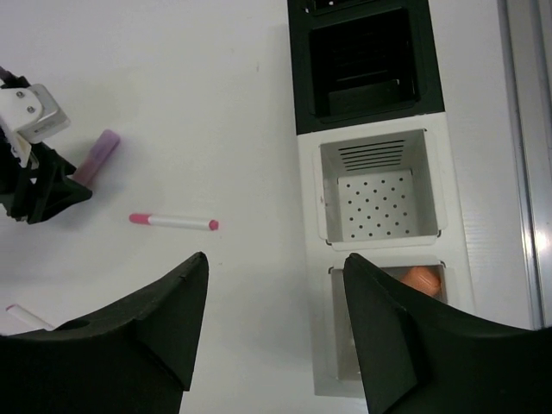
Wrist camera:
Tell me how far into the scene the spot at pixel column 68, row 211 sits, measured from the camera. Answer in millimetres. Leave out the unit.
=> 470
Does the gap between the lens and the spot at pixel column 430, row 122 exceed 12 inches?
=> no
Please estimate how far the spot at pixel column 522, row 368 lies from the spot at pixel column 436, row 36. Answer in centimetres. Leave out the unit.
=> 41.4
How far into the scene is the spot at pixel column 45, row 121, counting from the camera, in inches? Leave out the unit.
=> 12.6
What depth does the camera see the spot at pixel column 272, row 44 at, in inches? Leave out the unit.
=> 16.7
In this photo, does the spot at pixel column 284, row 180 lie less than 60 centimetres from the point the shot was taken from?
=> yes
